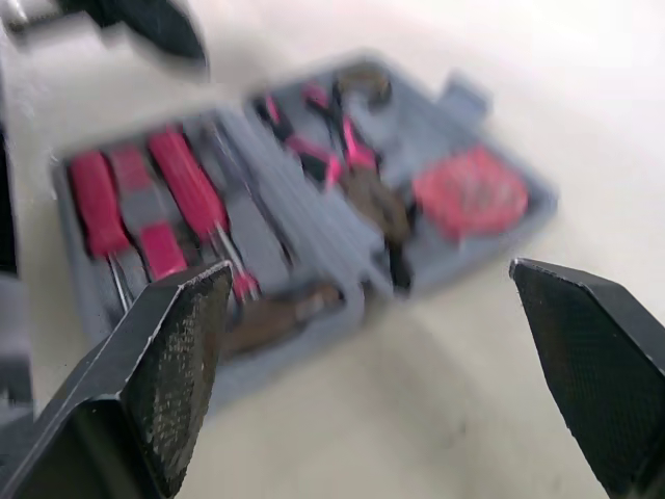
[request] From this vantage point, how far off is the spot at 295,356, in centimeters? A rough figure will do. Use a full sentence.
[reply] The estimated depth of the spot at 295,356 from the camera is 18 cm.
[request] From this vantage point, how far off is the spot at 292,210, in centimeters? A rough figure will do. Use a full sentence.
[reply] The estimated depth of the spot at 292,210 from the camera is 23 cm.
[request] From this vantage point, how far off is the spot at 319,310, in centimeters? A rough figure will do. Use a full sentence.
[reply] The estimated depth of the spot at 319,310 from the camera is 19 cm.
